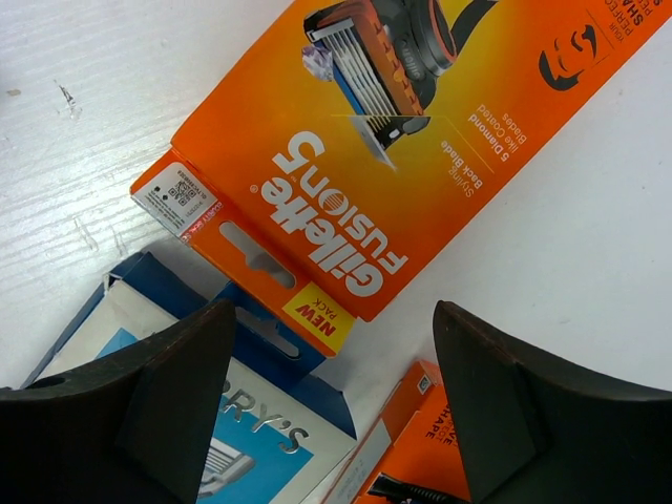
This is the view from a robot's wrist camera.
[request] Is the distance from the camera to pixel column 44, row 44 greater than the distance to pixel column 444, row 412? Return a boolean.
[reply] False
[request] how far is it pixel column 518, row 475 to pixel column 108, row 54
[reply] Roughly 178 mm.
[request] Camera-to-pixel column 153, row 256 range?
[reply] Roughly 166 mm.
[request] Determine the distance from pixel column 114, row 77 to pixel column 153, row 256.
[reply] Roughly 69 mm.
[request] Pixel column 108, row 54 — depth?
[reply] Roughly 149 mm.
